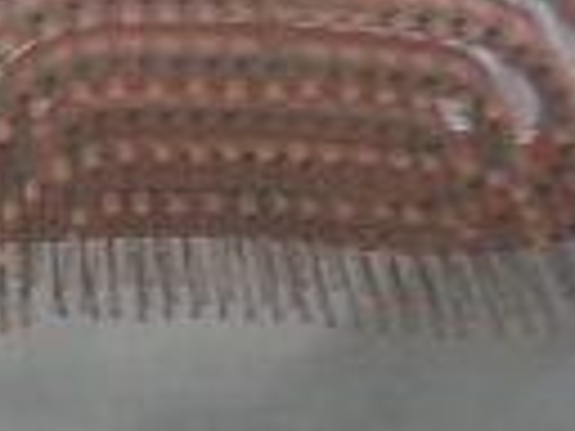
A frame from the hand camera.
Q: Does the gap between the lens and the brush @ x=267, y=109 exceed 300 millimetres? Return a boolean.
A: False
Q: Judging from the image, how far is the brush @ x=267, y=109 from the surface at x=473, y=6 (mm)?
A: About 31 millimetres
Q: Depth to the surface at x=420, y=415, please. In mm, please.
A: About 229 millimetres
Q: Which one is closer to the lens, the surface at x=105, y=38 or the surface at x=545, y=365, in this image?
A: The surface at x=105, y=38
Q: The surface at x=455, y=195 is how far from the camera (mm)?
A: About 149 millimetres
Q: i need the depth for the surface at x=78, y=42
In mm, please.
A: About 127 millimetres
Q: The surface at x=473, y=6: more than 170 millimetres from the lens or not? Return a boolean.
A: False
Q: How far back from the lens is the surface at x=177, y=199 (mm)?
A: About 142 millimetres
